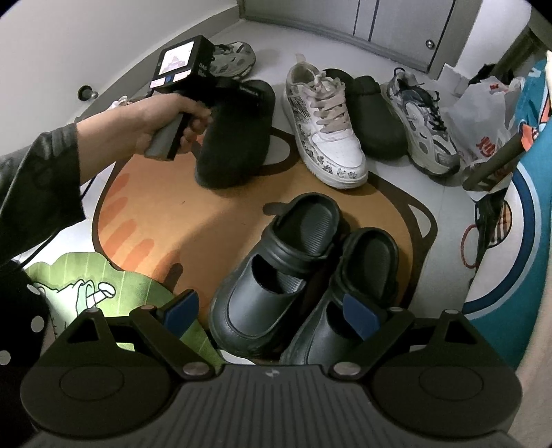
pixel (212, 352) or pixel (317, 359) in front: pixel (317, 359)
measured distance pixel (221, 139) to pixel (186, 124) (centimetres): 9.2
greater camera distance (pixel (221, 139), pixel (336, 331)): pixel (221, 139)
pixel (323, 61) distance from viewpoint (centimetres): 56.8
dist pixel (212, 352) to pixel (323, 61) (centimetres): 71.5
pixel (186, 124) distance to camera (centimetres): 29.6
